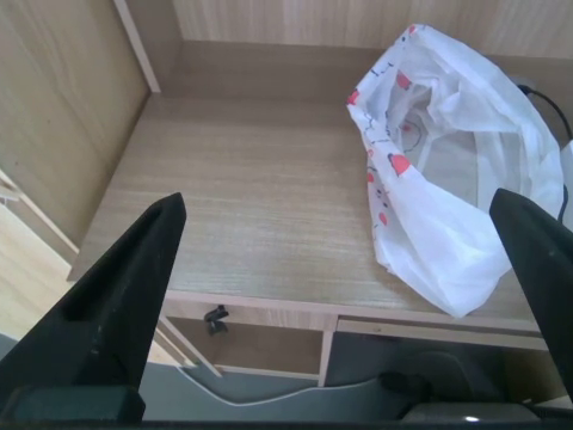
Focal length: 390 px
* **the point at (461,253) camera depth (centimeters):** 36.7
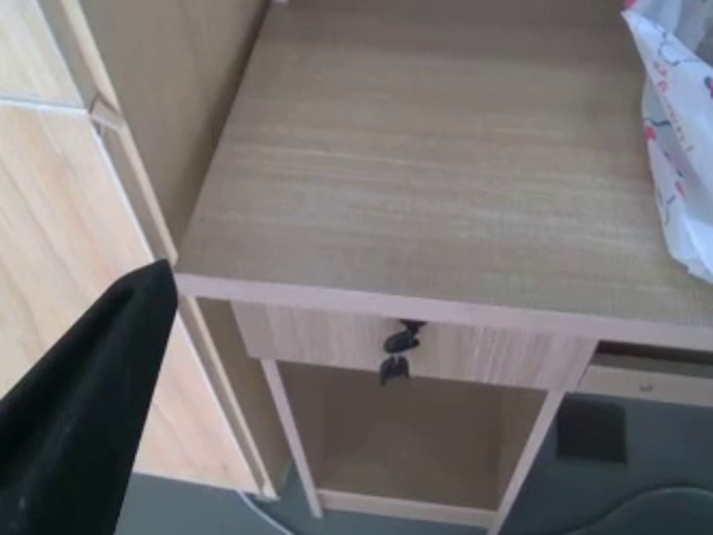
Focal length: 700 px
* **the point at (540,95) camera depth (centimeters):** 62.6
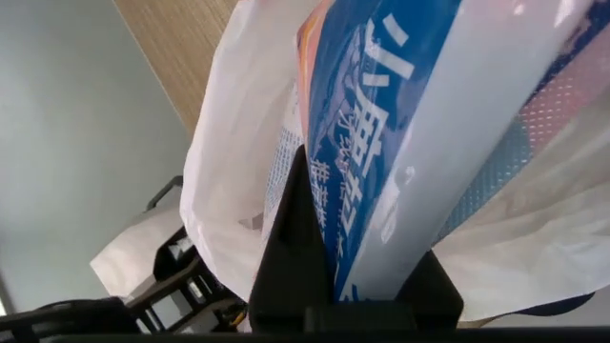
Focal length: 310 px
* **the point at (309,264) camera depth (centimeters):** 7.0
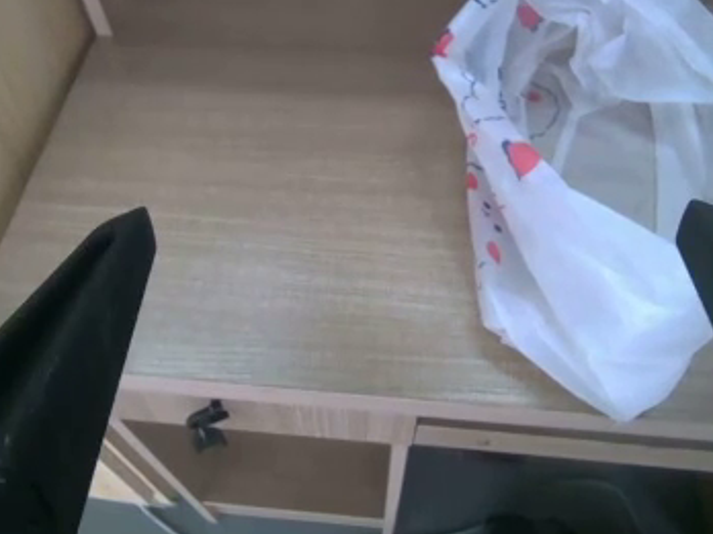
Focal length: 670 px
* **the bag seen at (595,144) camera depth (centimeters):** 55.8
